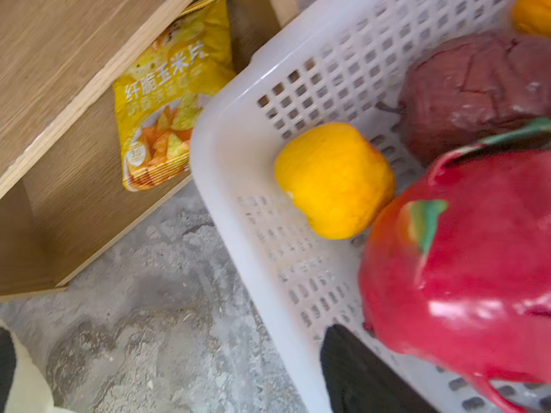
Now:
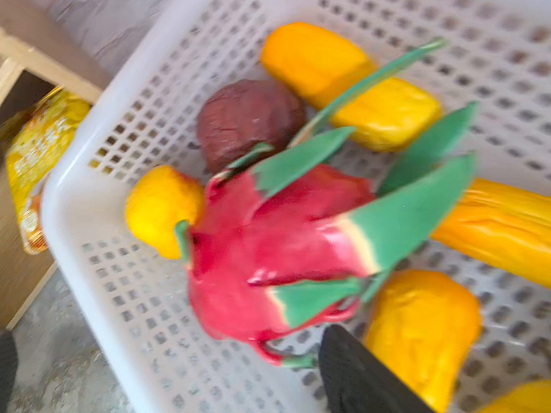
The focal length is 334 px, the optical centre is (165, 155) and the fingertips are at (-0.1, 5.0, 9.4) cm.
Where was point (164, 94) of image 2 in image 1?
[379, 29]
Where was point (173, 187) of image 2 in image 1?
[361, 153]
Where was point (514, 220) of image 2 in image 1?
out of view
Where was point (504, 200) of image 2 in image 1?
out of view
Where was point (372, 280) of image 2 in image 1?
out of view
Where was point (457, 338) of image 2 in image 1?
out of view
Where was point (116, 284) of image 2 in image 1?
[276, 253]
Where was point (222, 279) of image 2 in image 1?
[467, 289]
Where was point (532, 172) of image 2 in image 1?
out of view
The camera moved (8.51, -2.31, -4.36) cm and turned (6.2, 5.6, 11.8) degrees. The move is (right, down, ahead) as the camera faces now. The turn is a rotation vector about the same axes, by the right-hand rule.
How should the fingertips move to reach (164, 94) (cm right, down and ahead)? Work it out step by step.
Same point in image 1: (379, 29)
Lens distortion: small
Without the rotation = (379, 29) rotated by (-6.2, -5.6, -11.8) degrees = (305, 40)
Shift in x = 305 - 164 = 141 px
Pixels from centre = 305 - 165 = 140 px
Depth = (focal length * move right - pixels from centre * move ahead) / shift = (334 * 8.51 - 140 * (-4.36)) / 141 = (2842.34 - (-610.4)) / 141 = 3452.74 / 141 = 24.5 cm
Right of the camera: about -0.1 cm
Down from the camera: about -4.2 cm
From the fingertips = (right, down, depth) - fingertips = (-0.1, -4.2, 24.5) - (-0.1, 5.0, 9.4) = (0.0, -9.2, 15.1) cm
Would closing now pinch that exact spot? no
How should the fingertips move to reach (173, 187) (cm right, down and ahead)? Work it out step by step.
Same point in image 1: (361, 153)
Lens distortion: small
Without the rotation = (361, 153) rotated by (-6.2, -5.6, -11.8) degrees = (319, 153)
Shift in x = 319 - 173 = 146 px
Pixels from centre = 319 - 165 = 154 px
Depth = (focal length * move right - pixels from centre * move ahead) / shift = (334 * 8.51 - 154 * (-4.36)) / 146 = (2842.34 - (-671.44)) / 146 = 3513.78 / 146 = 24.1 cm
Right of the camera = (x - centre x) * depth / focal length = (173 - 165) * 24.1 / 334 = 0.6 cm
Down from the camera = (y - centre y) * depth / focal length = (187 - 155) * 24.1 / 334 = 2.3 cm
From the fingertips = (right, down, depth) - fingertips = (0.6, 2.3, 24.1) - (-0.1, 5.0, 9.4) = (0.7, -2.7, 14.7) cm
Would closing now pinch that exact spot? no
